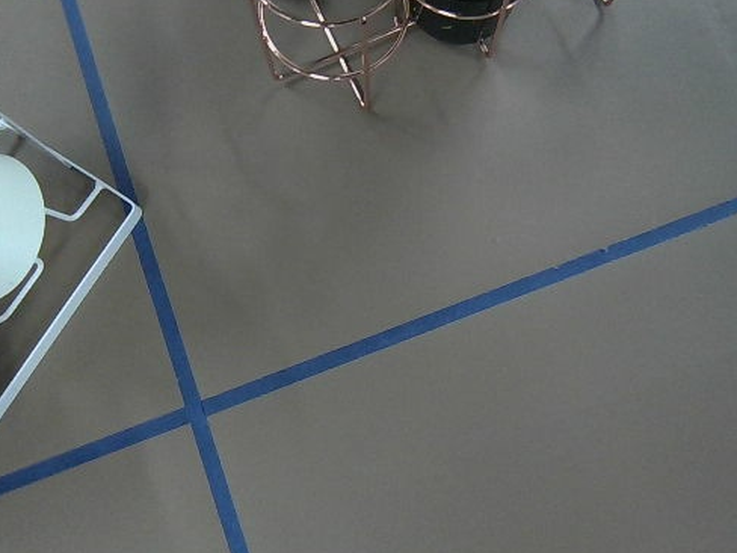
Q1. How far is pixel (x=452, y=416) to pixel (x=712, y=375)?
(A) 31.3cm (B) 61.5cm (C) 120.9cm (D) 15.9cm
A1. (D) 15.9cm

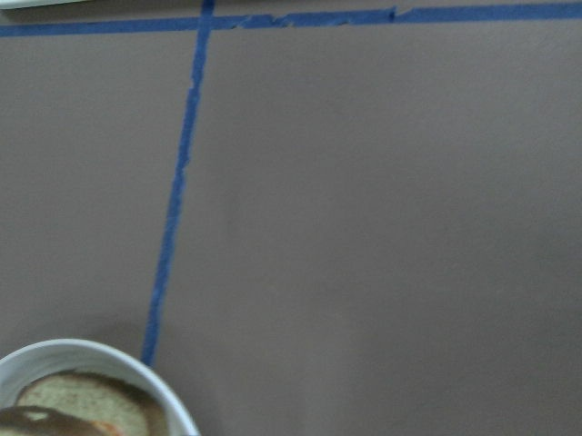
Q2. How far is pixel (x=381, y=407) to pixel (x=19, y=134)?
(A) 60.6cm (B) 17.6cm (C) 32.6cm (D) 9.5cm
A2. (C) 32.6cm

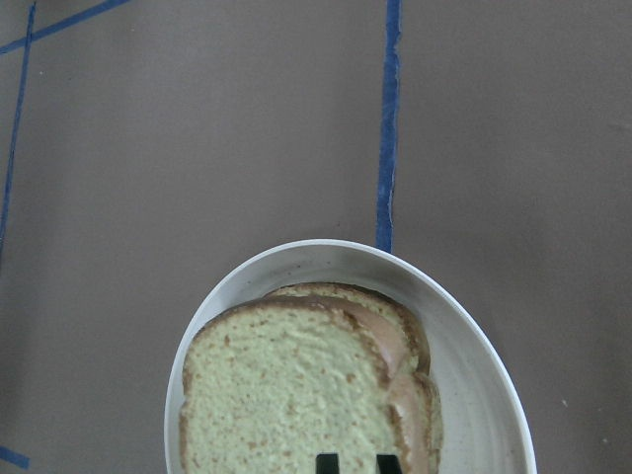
Q3. How far is pixel (x=490, y=134) to pixel (x=406, y=411)?
(A) 30.4cm (B) 13.9cm (C) 6.3cm
A3. (B) 13.9cm

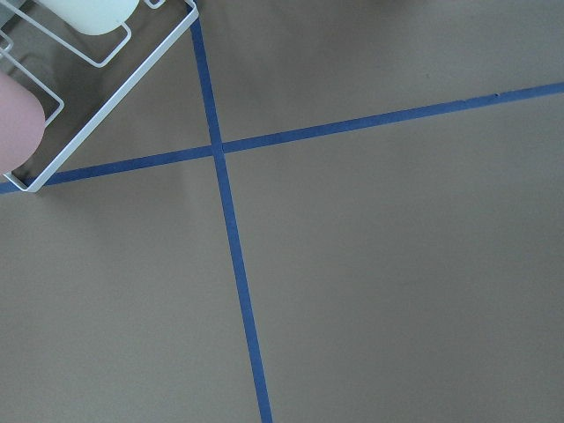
Q4. How far is pixel (x=152, y=73) to pixel (x=491, y=126)?
(A) 49.7cm (B) 32.1cm
A4. (B) 32.1cm

